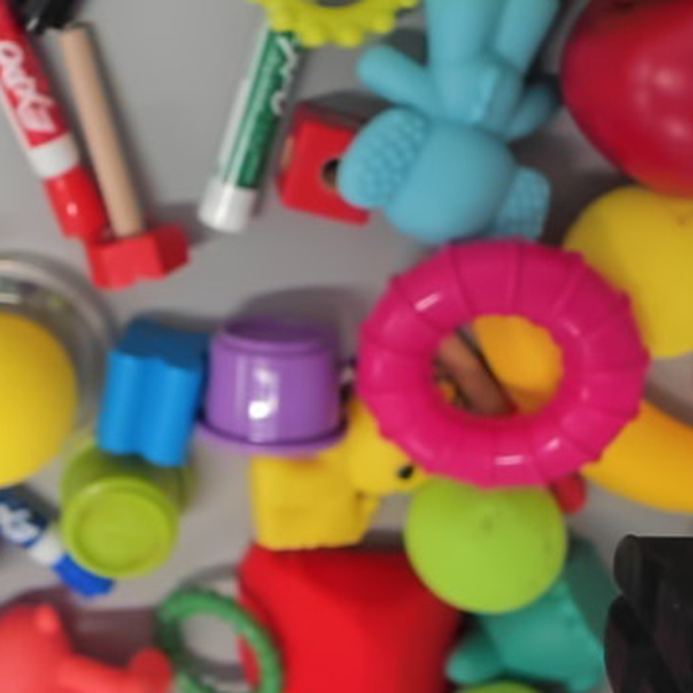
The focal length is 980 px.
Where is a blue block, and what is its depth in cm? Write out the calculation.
Pixel: (153, 391)
Edge pixels: (136, 454), (168, 325)
Apparent span = √((168 - 136)² + (454 - 325)²) = 133 px
True span ≈ 5.1 cm
Depth = focal length · true span / apparent span = 980 · 5.1 / 133 = 37.6 cm
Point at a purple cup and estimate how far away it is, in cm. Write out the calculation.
Pixel: (273, 382)
Edge pixels: (208, 383), (337, 383)
Apparent span = 337 - 208 = 129 px
True span ≈ 4.7 cm
Depth = focal length · true span / apparent span = 980 · 4.7 / 129 = 35.7 cm
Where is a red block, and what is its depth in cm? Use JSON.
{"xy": [347, 643], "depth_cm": 38.7}
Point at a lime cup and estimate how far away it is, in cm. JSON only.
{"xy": [119, 512], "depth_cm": 37.7}
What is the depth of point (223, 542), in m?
0.427
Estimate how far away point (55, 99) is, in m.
0.348
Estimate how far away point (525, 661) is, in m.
0.396
